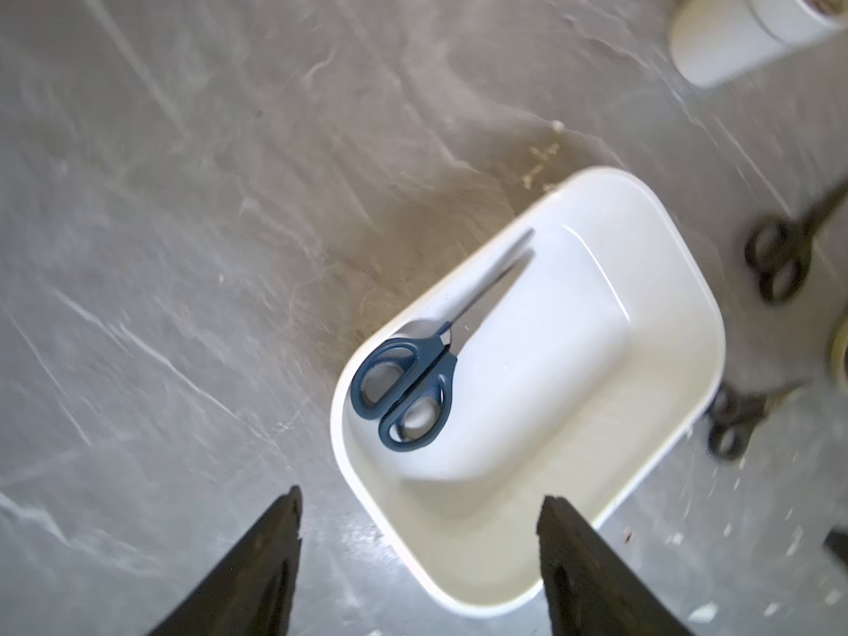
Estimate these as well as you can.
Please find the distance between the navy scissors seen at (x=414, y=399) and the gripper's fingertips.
I estimate 13.6 centimetres.
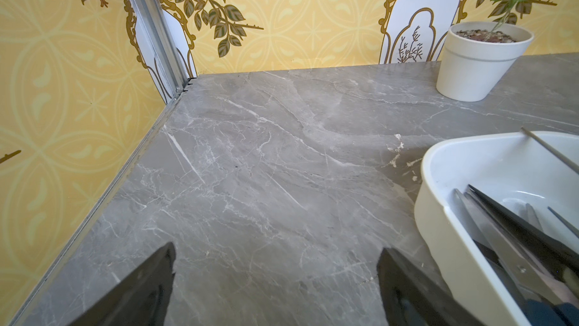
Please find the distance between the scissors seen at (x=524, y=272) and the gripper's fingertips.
I estimate 18.7 centimetres.
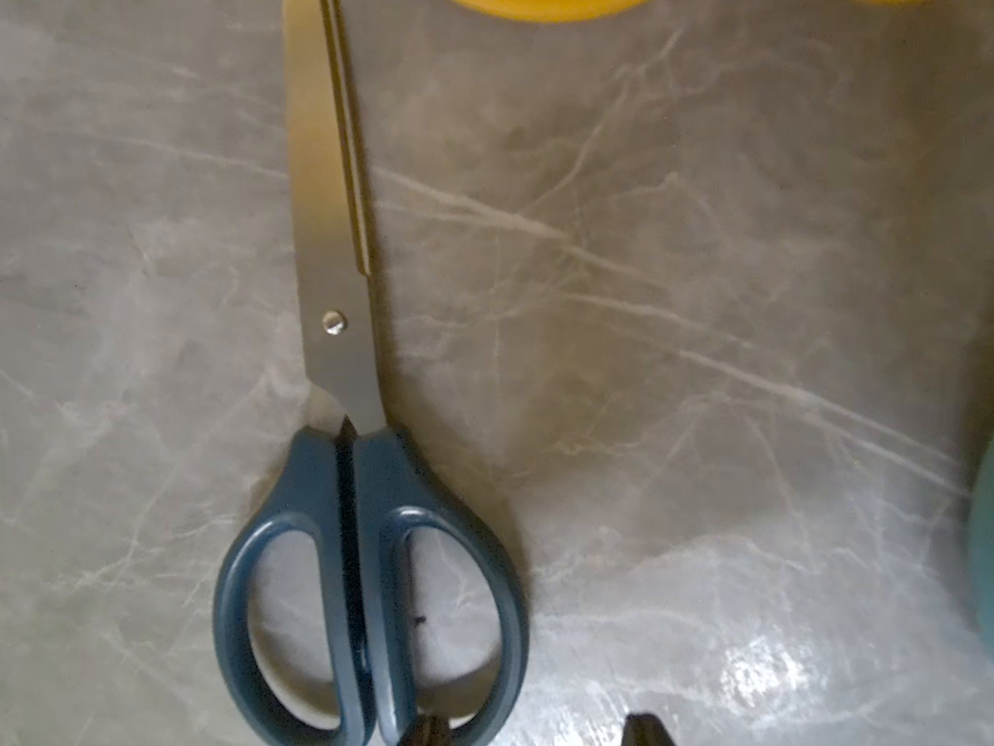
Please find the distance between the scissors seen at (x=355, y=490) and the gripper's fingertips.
I estimate 5.7 centimetres.
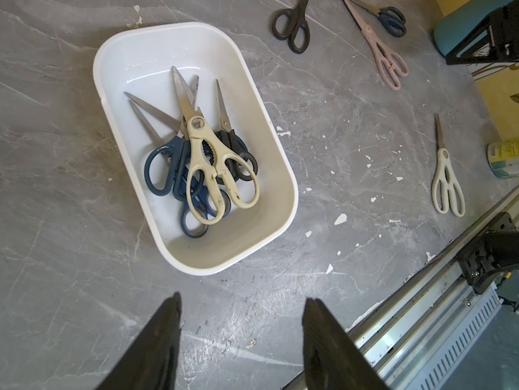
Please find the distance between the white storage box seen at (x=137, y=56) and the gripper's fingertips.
I estimate 28.4 centimetres.
